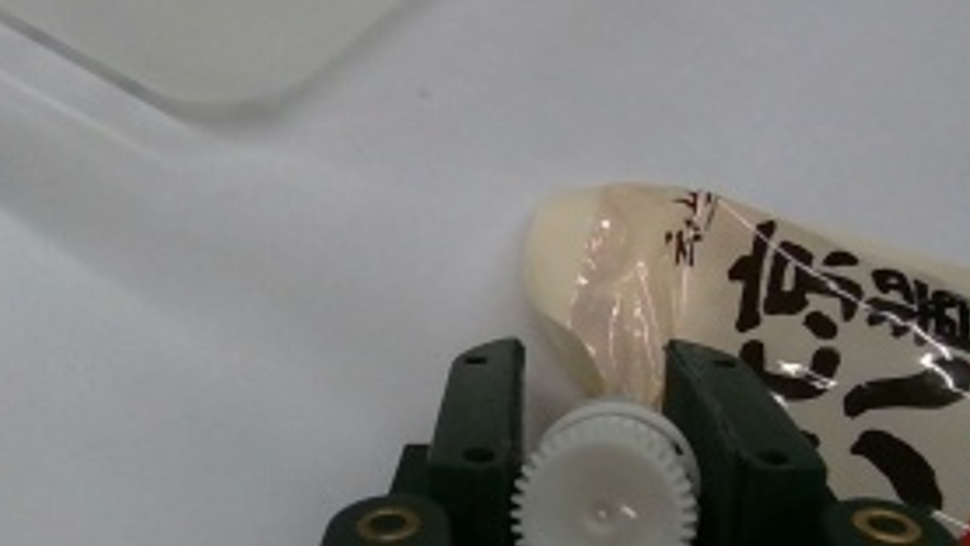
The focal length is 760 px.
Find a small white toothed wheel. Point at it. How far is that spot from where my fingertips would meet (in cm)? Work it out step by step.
Where the fingertips would meet: at (587, 436), depth ≈ 11.2 cm
Small white toothed wheel: at (604, 505), depth ≈ 8.2 cm
Ahead = object depth − fingertip depth = 8.2 − 11.2 = -3.0 cm
Right of the fingertips ≈ -0.1 cm
Down from the fingertips ≈ 0.5 cm
Straight-line distance = √(ahead² + right² + down²) = √((-3.0)² + (-0.1)² + 0.5²) = 3.0 cm
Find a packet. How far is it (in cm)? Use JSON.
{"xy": [908, 397], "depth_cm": 10.6}
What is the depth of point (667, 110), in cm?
15.5
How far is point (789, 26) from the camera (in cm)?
17.3
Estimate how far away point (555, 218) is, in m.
0.13
